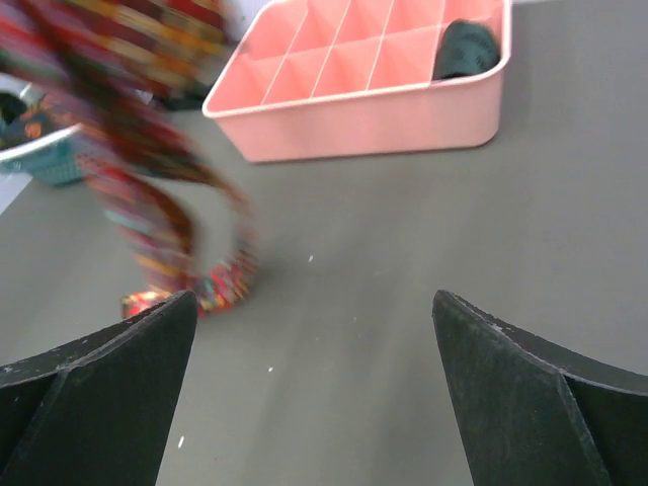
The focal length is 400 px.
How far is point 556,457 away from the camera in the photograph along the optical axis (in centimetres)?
7.3

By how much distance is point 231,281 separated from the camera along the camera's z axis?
14.14 inches

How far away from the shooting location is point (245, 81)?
0.483 metres

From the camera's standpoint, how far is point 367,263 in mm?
348

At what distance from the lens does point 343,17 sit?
48.7 cm

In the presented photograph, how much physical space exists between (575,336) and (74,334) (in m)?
0.465

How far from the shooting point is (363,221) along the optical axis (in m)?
0.375

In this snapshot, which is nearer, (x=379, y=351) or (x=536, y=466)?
(x=536, y=466)

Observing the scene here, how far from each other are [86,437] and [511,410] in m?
0.091

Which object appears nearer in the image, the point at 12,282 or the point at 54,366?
the point at 54,366

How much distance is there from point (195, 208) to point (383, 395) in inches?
12.35

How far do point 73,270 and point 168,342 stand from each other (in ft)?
1.477

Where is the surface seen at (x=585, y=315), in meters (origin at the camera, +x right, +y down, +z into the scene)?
(0.176, 0.046, 0.264)

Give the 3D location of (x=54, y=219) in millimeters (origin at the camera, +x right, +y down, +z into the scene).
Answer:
(-394, -40, 574)

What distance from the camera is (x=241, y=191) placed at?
46.2cm

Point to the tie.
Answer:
(152, 204)

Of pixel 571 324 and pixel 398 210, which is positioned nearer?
pixel 571 324

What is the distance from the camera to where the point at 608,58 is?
1.267 ft
